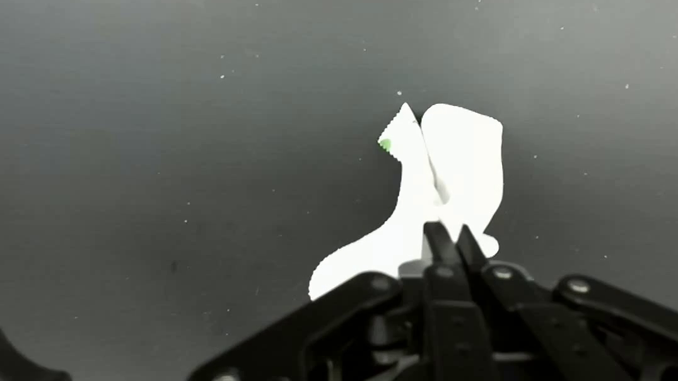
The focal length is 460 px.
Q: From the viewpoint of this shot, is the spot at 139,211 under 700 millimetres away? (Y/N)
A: Y
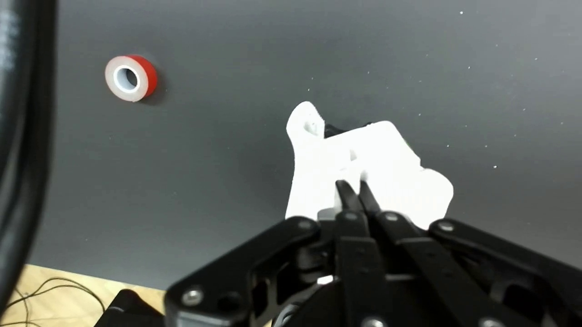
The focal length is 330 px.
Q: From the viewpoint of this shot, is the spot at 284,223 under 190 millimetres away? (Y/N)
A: Y
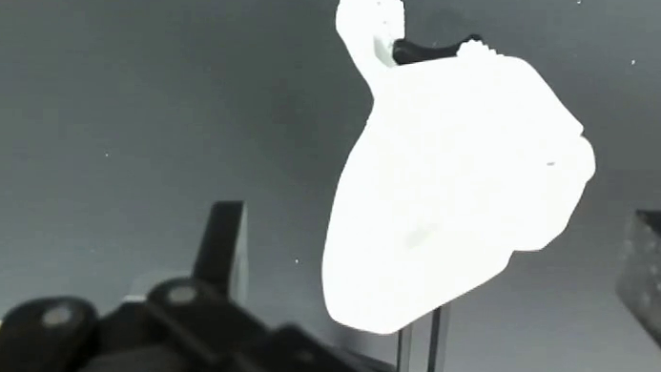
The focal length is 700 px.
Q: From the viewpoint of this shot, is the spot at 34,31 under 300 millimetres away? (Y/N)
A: N
